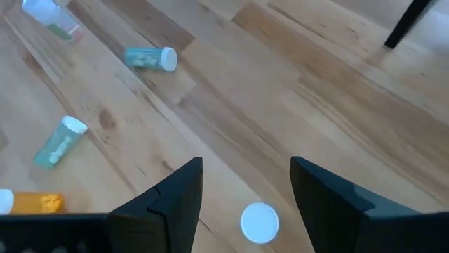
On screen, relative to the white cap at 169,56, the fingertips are lower.
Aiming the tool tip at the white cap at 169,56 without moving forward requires 82 millimeters to the left and 39 millimeters up.
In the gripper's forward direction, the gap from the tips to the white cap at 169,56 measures 184 millimeters.
